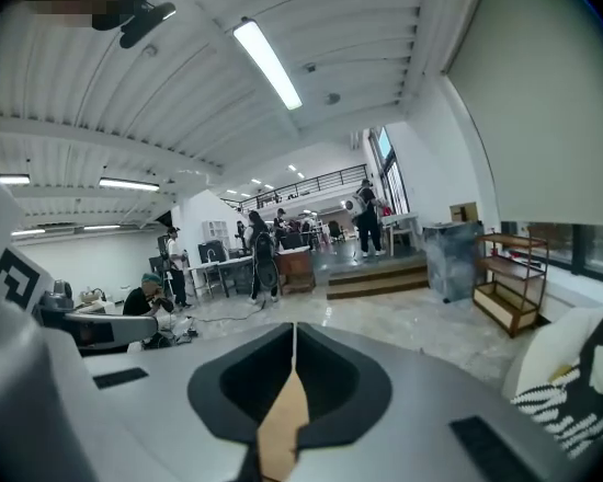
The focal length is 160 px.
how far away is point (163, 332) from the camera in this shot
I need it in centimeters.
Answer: 134.6 cm.
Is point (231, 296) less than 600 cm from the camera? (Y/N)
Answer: Y.
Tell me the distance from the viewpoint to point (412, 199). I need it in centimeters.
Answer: 310.0 cm.
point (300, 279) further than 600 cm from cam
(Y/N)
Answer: N.
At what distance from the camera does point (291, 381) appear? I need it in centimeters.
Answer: 52.6 cm.
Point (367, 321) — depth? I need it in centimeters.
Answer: 154.2 cm.
